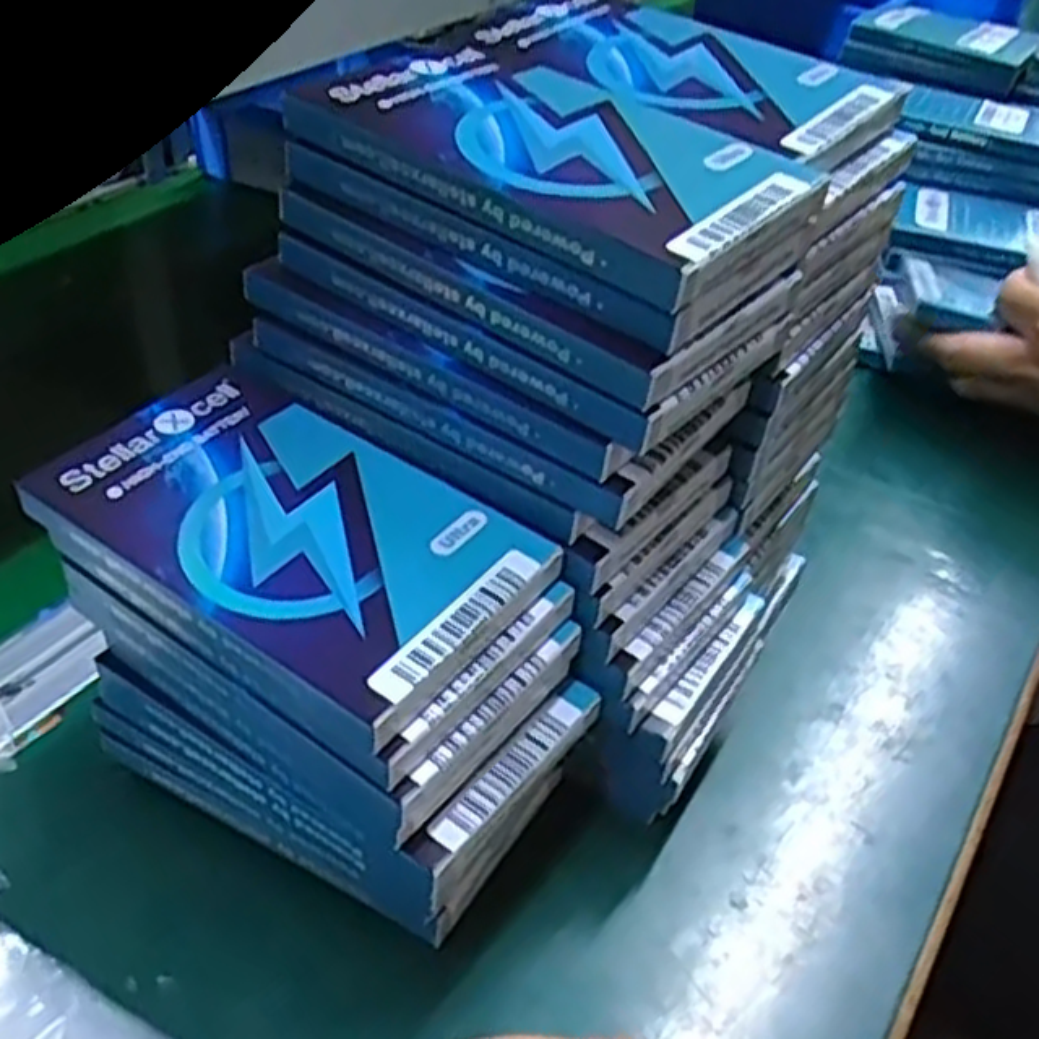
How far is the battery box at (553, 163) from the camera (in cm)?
29.7
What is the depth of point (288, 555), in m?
0.288
